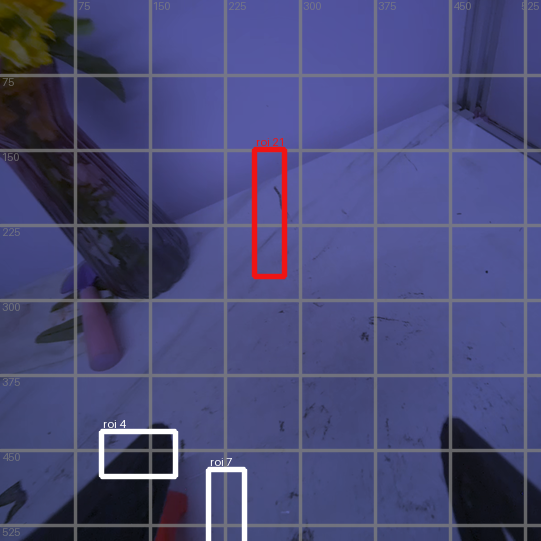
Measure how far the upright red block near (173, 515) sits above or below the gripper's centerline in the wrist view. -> 15.0 centimetres down.
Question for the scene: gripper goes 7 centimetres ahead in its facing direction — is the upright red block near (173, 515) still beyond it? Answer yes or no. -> No.
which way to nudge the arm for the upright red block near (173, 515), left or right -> Left.
